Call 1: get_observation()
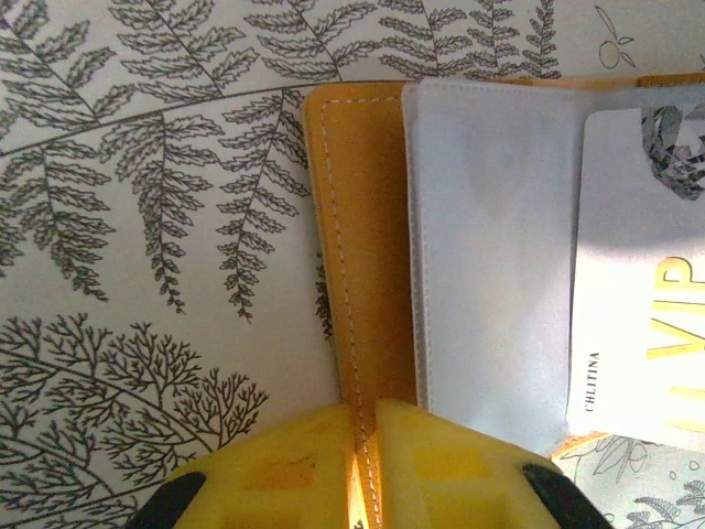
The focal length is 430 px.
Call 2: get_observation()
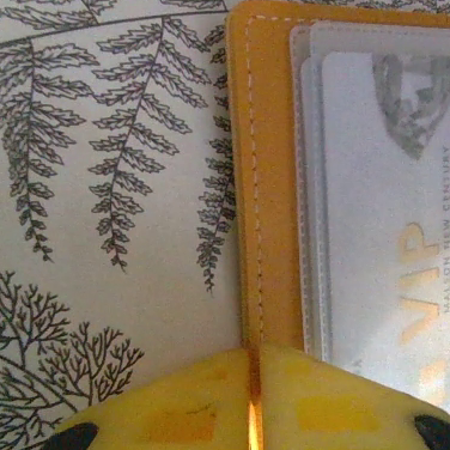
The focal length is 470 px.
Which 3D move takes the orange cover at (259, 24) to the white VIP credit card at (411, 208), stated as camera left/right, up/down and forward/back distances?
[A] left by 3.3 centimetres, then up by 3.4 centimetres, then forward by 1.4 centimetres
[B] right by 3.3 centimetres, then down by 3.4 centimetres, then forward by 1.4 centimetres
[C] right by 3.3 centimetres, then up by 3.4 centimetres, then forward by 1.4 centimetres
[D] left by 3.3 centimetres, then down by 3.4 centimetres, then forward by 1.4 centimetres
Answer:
[B]
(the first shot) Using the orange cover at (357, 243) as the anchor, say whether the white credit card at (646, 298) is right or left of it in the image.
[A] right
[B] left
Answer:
[A]
